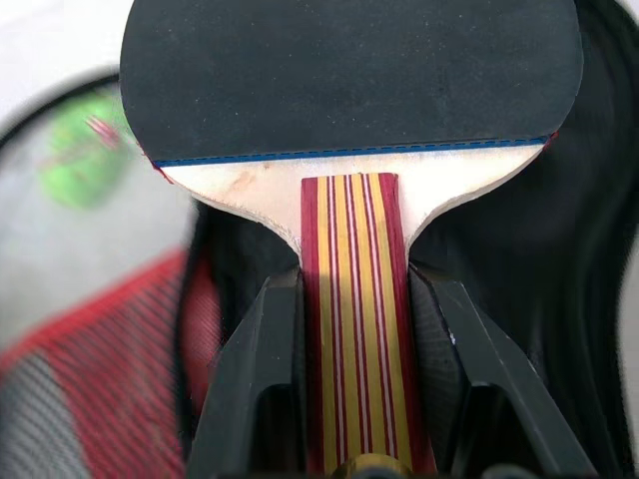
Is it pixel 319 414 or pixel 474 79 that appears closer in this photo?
pixel 319 414

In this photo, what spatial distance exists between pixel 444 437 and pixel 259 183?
0.253 ft

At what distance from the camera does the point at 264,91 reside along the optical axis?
117mm

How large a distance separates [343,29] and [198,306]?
0.392 ft

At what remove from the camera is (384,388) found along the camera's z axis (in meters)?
0.078

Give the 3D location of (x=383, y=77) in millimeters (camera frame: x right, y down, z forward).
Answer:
(20, -48, 116)

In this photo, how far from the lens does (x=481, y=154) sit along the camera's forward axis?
109 millimetres

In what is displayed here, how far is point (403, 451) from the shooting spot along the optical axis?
7.4cm

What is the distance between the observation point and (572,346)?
0.129 m

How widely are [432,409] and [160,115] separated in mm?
105

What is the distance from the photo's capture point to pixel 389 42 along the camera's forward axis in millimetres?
117

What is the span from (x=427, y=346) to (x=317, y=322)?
0.077ft

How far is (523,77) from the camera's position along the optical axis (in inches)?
4.50

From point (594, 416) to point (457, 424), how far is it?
0.284ft

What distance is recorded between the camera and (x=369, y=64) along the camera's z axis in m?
0.117

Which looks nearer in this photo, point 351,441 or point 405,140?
point 351,441

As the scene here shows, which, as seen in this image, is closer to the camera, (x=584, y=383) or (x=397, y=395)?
(x=397, y=395)

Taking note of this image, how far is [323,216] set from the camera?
0.323 feet

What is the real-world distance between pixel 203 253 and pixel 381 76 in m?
0.106

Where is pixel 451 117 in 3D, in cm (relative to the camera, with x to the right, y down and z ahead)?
(3.9, -3.5, 11.3)

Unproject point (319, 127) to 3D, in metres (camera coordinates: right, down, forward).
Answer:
(0.001, -0.033, 0.114)
